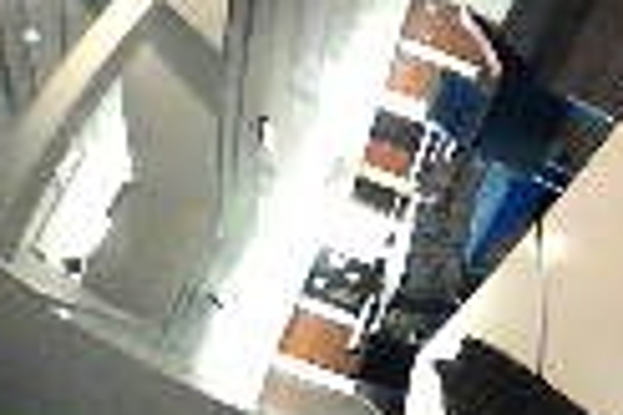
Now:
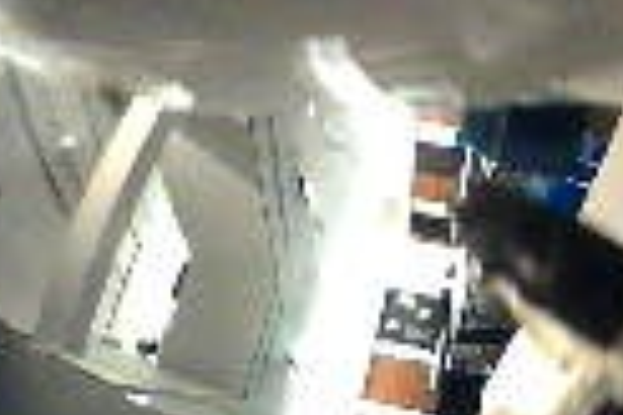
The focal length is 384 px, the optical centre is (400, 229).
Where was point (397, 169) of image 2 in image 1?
[354, 130]
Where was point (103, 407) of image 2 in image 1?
[26, 319]
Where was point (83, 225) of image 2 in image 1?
[32, 127]
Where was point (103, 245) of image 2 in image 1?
[49, 152]
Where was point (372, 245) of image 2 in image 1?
[315, 200]
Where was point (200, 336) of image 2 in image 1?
[128, 260]
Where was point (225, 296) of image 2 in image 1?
[161, 223]
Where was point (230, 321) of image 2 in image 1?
[162, 249]
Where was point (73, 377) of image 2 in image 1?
[0, 283]
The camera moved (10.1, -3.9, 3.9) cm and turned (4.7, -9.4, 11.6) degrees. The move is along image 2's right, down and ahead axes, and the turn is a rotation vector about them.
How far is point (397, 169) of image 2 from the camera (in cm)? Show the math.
Match in image 1: (354, 130)
Lens distortion: small
With the camera's turn undone = (354, 130) rotated by (-4.7, 9.4, -11.6) degrees = (402, 168)
Shift in x = 402 − 397 = 5 px, too small to triangulate
Depth by eye ≈ 647.1 cm
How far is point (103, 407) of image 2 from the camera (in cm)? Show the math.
Match in image 1: (26, 319)
Lens distortion: too large to triangulate
Depth by eye ≈ 201.8 cm
